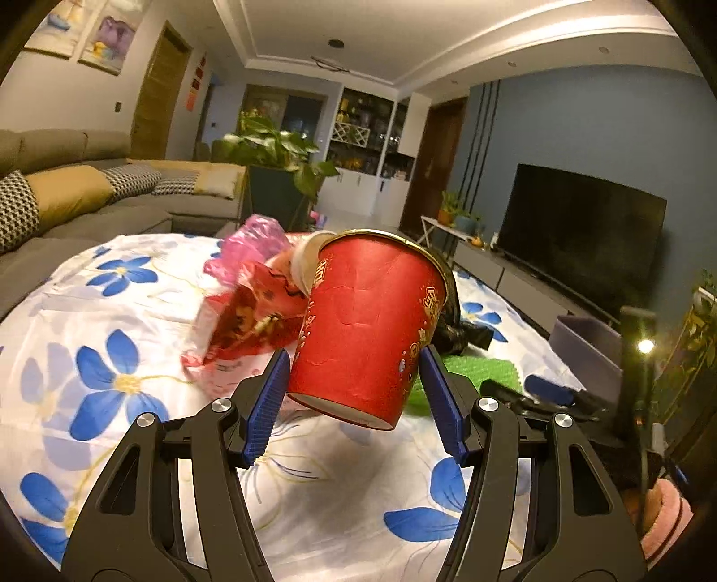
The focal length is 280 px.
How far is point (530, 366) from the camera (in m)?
0.26
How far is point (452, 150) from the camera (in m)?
3.33
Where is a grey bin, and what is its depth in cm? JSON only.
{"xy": [588, 346], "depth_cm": 29.8}
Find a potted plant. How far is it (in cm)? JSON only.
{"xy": [285, 180], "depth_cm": 56.2}
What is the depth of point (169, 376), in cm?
15.4
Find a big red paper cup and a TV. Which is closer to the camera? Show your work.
Big red paper cup: pixel (377, 297), depth ≈ 10.7 cm
TV: pixel (588, 233), depth ≈ 134.0 cm
Depths: 10.7 < 134.0
Closer: big red paper cup
